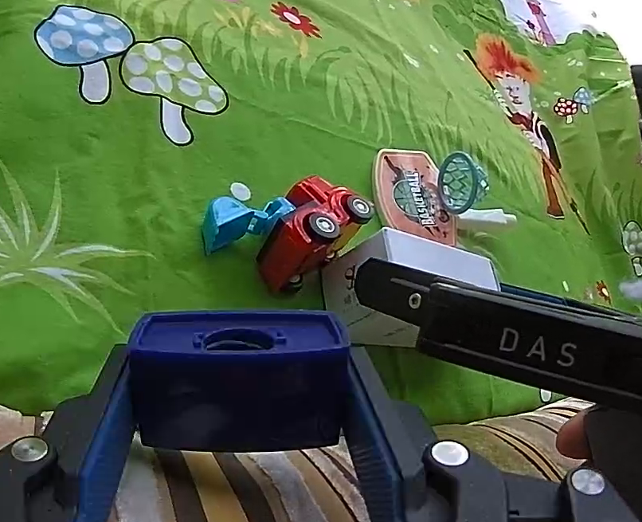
Question: Calculate the distance from the spot at x=183, y=398 to the spot at x=460, y=264. Measure in cm. Roughly is fine. Spell it out.
Answer: Sixteen centimetres

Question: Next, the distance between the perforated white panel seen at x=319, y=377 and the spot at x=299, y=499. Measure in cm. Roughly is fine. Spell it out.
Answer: Not in view

Question: What is the distance between the camera and the spot at x=350, y=394? Measure in cm. Roughly is fine. Spell it out.
Answer: Eleven centimetres

